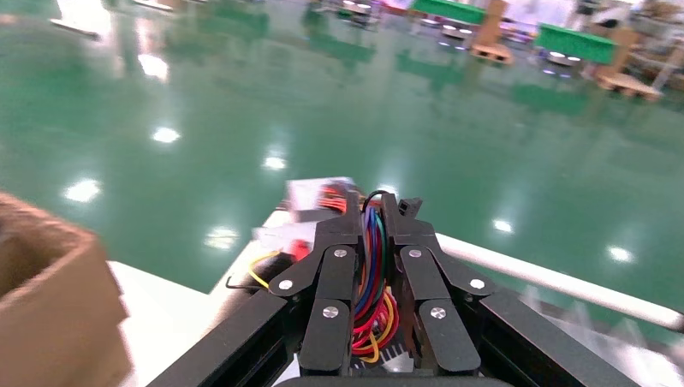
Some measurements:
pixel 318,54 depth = 4.00m
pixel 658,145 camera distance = 3.93m
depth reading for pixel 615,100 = 5.08m
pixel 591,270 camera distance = 2.00m
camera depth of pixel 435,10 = 5.74m
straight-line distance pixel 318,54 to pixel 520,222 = 2.77m
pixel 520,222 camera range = 2.23m
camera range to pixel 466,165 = 2.66m
